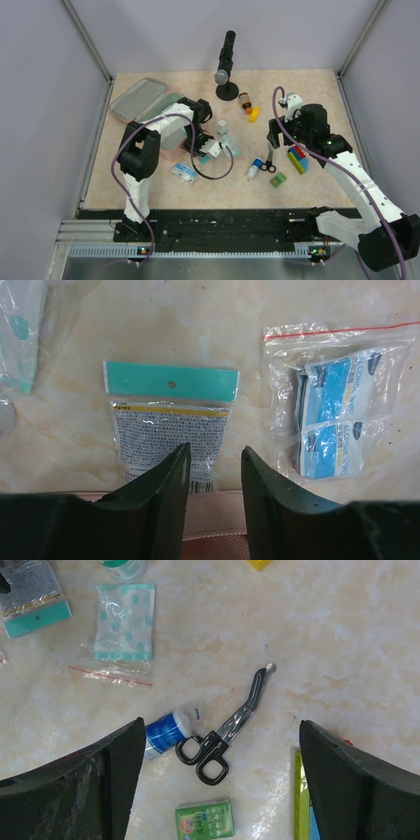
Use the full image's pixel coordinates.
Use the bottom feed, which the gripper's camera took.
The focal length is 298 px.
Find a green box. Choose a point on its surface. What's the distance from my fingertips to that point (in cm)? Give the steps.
Where the fingertips would meet: pixel (221, 726), depth ≈ 14.9 cm
Green box: pixel (205, 821), depth ≈ 30.4 cm
Ahead = object depth − fingertip depth = 30.4 − 14.9 = 15.5 cm
Right of the fingertips ≈ -2.1 cm
Down from the fingertips ≈ 11.9 cm
Total distance = √(ahead² + right² + down²) = √(15.5² + (-2.1)² + 11.9²) = 19.7 cm
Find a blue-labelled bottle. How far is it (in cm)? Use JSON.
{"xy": [168, 731], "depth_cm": 29.7}
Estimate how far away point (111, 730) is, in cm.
33.3
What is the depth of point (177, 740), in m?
0.301
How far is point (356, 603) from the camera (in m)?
0.332
